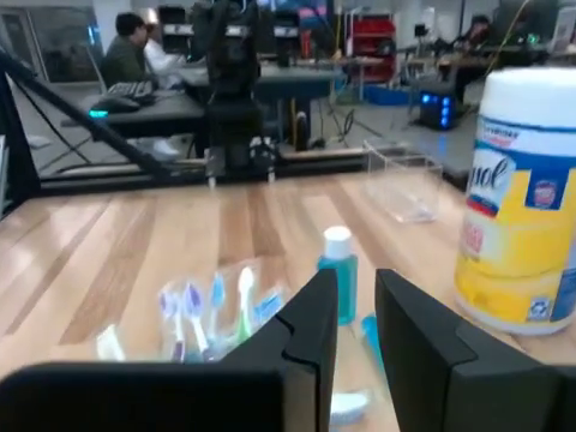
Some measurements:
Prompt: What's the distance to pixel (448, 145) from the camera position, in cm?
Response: 418.0 cm from the camera.

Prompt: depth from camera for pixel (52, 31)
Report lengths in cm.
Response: It's roughly 453.5 cm from the lens.

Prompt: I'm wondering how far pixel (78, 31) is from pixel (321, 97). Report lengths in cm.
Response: The distance is about 445.6 cm.

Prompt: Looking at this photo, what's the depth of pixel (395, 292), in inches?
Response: Roughly 3.3 in from the viewpoint.

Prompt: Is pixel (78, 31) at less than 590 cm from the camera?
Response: Yes.

